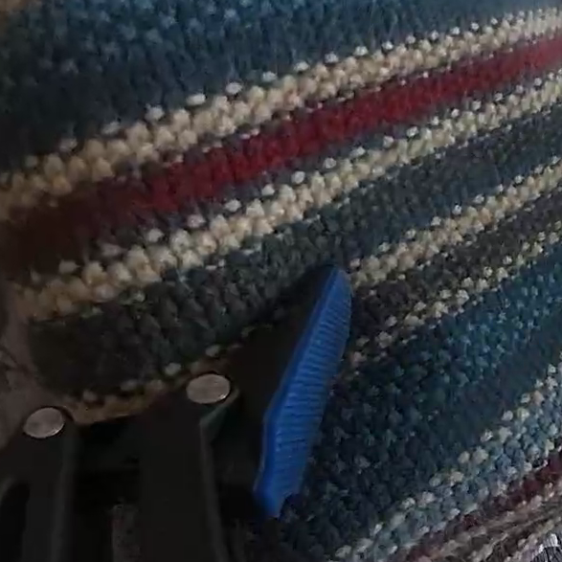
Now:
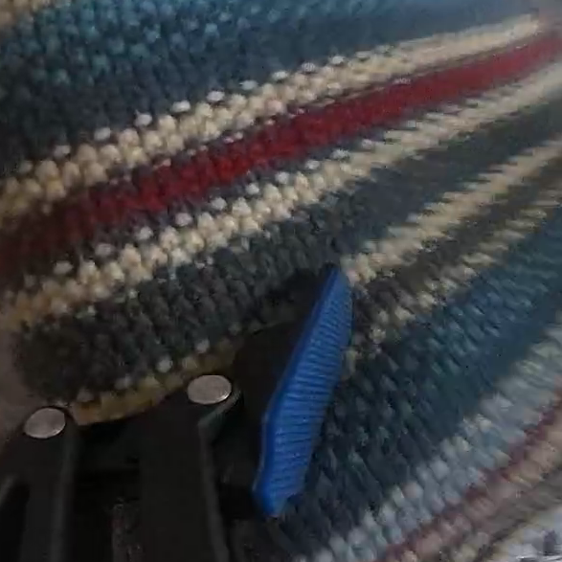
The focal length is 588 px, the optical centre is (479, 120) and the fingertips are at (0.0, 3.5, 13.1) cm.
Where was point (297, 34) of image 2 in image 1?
[321, 21]
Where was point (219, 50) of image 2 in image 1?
[239, 37]
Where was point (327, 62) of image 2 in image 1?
[350, 53]
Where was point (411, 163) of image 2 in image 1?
[431, 161]
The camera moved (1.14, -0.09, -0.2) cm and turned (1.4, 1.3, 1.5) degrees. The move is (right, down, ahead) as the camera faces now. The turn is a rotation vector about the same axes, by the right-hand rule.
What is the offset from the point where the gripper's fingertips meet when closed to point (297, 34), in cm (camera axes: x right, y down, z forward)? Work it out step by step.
Match in image 1: (321, 21)
Lens distortion: too large to triangulate
Depth ≈ 14.8 cm
Right of the camera ≈ -4.8 cm
Down from the camera ≈ -2.2 cm
Offset = (right, down, depth) − fingertips = (-4.8, -2.2, 14.8) − (0.0, 3.5, 13.1) = (-4.8, -5.7, 1.7) cm
Between the fingers? no
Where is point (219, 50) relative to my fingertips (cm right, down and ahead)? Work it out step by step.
Match in image 1: (239, 37)
Lens distortion: too large to triangulate
Depth ≈ 12.8 cm
Right of the camera ≈ -6.1 cm
Down from the camera ≈ -1.6 cm
Offset = (right, down, depth) − fingertips = (-6.1, -1.6, 12.8) − (0.0, 3.5, 13.1) = (-6.1, -5.1, -0.3) cm
Between the fingers? no
